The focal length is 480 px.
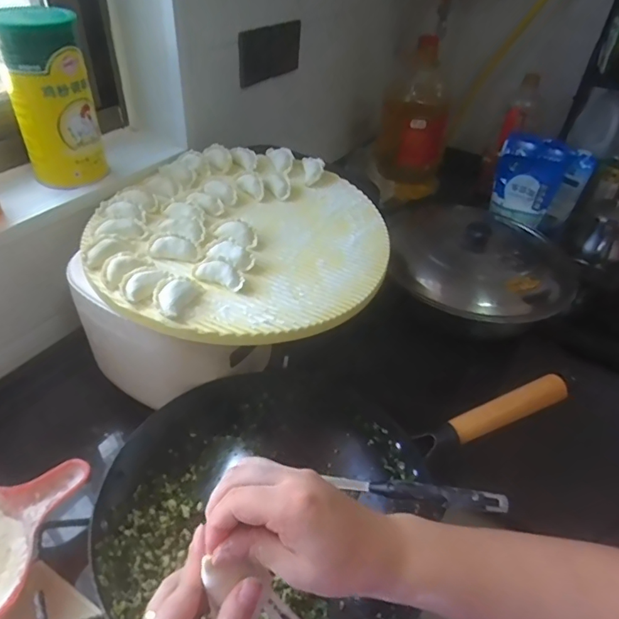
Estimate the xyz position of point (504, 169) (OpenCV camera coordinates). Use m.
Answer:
(0.390, -0.280, 0.970)

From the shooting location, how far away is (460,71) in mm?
1203

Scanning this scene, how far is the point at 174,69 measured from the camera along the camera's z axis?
2.378 ft

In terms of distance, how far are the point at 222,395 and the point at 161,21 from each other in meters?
0.532

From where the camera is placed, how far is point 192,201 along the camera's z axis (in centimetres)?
66.6

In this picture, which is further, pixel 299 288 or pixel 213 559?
pixel 299 288

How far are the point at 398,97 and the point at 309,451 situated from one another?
783 mm

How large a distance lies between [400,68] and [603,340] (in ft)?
2.182

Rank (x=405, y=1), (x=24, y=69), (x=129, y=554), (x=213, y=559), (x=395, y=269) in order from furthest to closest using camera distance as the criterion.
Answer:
(x=405, y=1) > (x=395, y=269) > (x=24, y=69) > (x=129, y=554) > (x=213, y=559)

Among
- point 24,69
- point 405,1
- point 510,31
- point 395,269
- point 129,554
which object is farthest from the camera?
point 405,1

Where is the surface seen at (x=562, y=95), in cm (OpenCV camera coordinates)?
(54.3, -45.9, 104.1)

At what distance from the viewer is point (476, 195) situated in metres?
1.183

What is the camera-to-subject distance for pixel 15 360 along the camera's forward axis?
2.637ft

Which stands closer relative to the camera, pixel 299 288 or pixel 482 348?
pixel 299 288

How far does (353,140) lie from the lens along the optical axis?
48.05 inches

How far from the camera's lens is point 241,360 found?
1.996 ft

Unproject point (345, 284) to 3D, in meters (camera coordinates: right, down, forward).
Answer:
(0.044, -0.031, 0.594)

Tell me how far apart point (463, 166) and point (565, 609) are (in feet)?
3.576

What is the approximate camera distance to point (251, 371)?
625 millimetres

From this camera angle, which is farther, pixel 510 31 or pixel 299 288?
pixel 510 31

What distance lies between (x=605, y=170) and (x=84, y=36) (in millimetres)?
995

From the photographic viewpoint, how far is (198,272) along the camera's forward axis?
0.568 metres

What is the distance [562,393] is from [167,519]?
1.546ft
